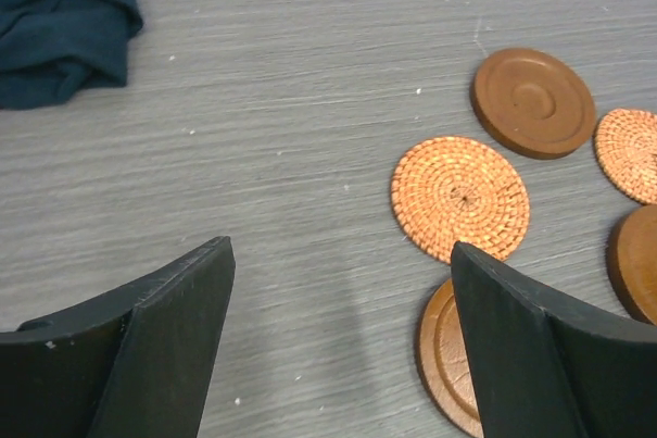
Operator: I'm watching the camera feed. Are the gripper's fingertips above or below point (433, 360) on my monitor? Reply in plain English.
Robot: The gripper's fingertips appear above point (433, 360) in the image.
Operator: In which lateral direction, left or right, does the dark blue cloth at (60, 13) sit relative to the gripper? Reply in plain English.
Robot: Left, judging by the image.
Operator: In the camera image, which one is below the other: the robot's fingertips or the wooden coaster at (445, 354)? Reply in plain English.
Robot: The wooden coaster at (445, 354) appears below the robot's fingertips in the camera image.
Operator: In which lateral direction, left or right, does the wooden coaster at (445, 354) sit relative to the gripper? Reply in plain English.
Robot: Right, judging by the image.
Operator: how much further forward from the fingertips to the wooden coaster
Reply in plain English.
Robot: About 0.011 metres along the axis.
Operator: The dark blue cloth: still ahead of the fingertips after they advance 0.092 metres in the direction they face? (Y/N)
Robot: Y
